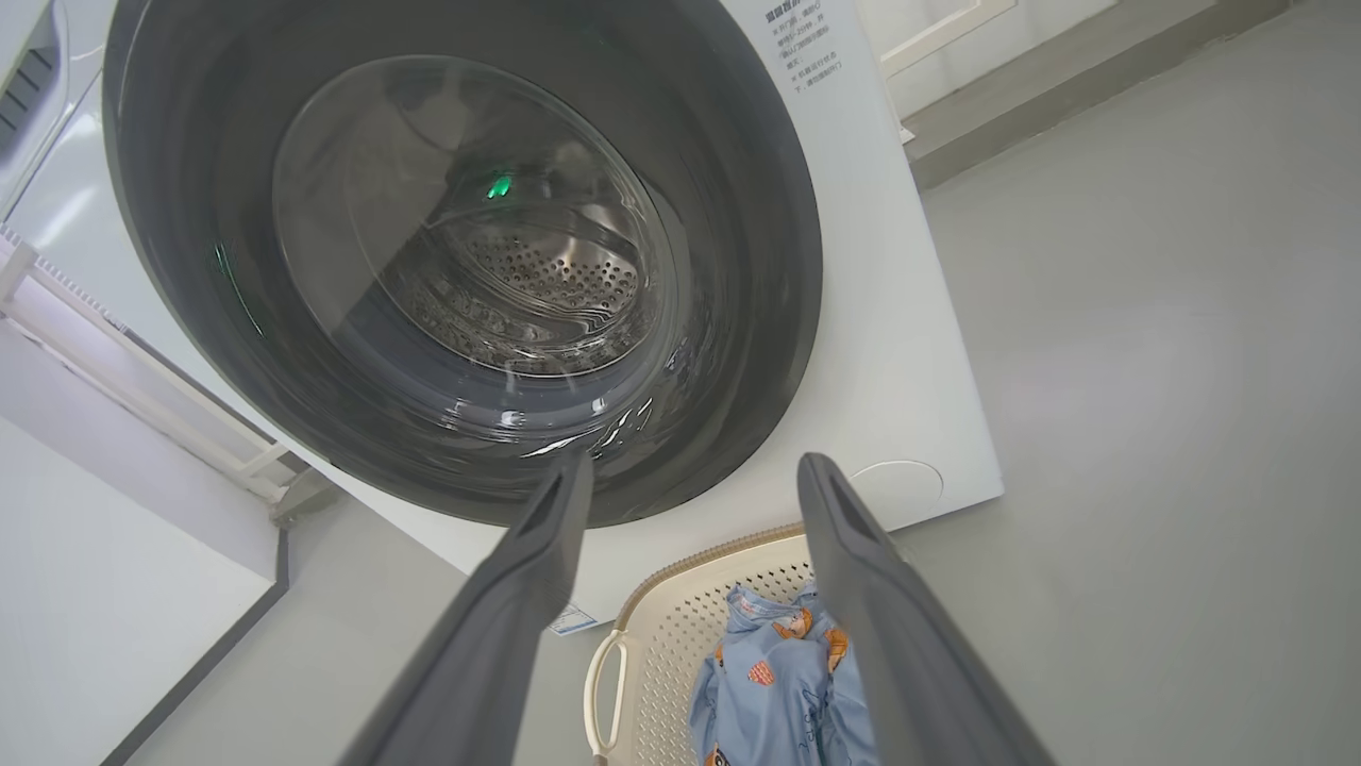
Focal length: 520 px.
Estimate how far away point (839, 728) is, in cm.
42.4
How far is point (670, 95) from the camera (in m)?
0.28
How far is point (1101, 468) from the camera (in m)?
0.52
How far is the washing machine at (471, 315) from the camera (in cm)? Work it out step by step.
Physical span ≈ 69.0 cm
Opposite edges: (115, 315), (954, 315)
Apparent span = 954 − 115 = 839 px
Distance = focal length × physical span / apparent span = 520 × 69.0 / 839 = 42.8 cm
